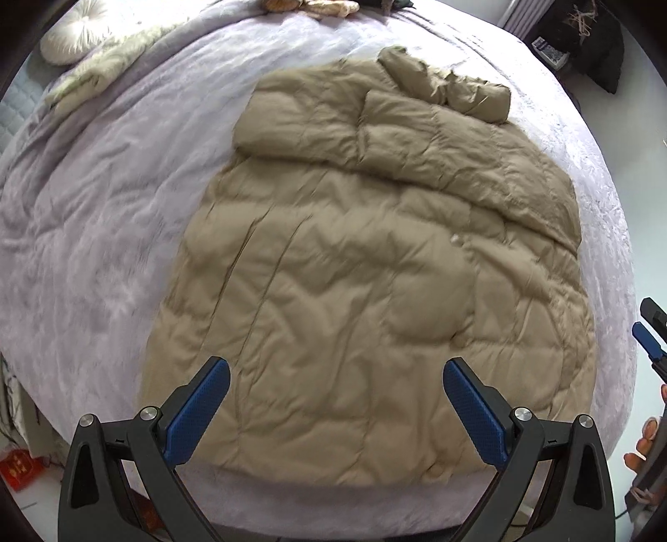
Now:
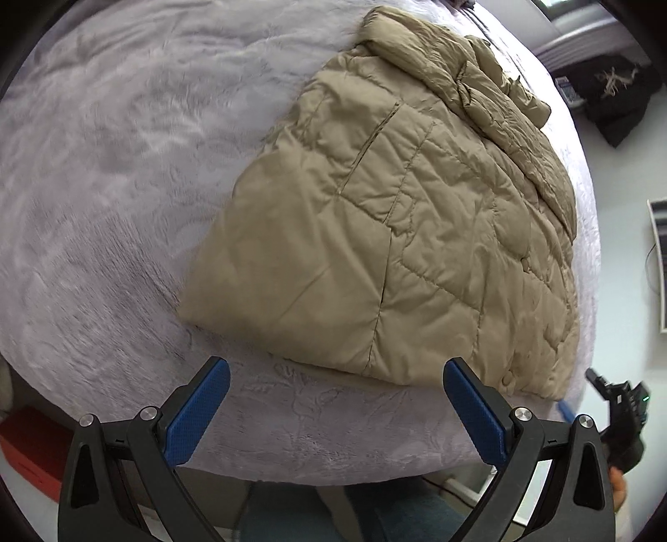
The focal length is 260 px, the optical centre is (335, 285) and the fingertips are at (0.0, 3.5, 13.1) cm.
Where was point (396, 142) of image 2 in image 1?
[249, 275]
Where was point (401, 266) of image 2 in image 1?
[248, 401]
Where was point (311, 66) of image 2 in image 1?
[195, 201]
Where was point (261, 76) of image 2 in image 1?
[160, 233]
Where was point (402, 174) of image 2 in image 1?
[255, 309]
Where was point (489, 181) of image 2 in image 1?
[380, 262]
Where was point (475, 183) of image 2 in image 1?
[359, 274]
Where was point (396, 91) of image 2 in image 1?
[268, 194]
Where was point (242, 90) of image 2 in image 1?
[150, 253]
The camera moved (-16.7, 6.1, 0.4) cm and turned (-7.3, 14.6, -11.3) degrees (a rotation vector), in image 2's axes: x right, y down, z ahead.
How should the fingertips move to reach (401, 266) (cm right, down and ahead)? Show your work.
In image 1: (248, 401)
Lens distortion: large, but it mostly cancels out here
Corrected for the turn = (248, 401) rotated by (7.3, -14.6, 11.3) degrees = (151, 349)
Shift in x = 151 - 401 = -250 px
Pixels from centre = 151 - 335 = -184 px
Depth = (focal length · move right - pixels from centre · move ahead) / shift = (260 · (-16.7) - (-184) · 0.4) / (-250) = (-4342 - (-73.6)) / (-250) = -4268.4 / (-250) = 17.1 cm
Right of the camera = (x - centre x) · depth / focal length = (401 - 335) · 17.1 / 260 = 4.3 cm
Down from the camera = (y - centre y) · depth / focal length = (266 - 285) · 17.1 / 260 = -1.2 cm
Offset = (right, down, depth) - fingertips = (4.3, -1.2, 17.1) - (0.0, 3.5, 13.1) = (4.3, -4.7, 4.0) cm
Would closing now pinch that exact spot? no
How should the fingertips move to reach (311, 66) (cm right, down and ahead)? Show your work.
In image 1: (195, 201)
Lens distortion: too large to triangulate
Estimated depth ≈ 19.1 cm
Right of the camera ≈ -2.4 cm
Down from the camera ≈ -22.2 cm
Offset = (right, down, depth) - fingertips = (-2.4, -22.2, 19.1) - (0.0, 3.5, 13.1) = (-2.4, -25.7, 6.0) cm
Would closing now pinch that exact spot? no
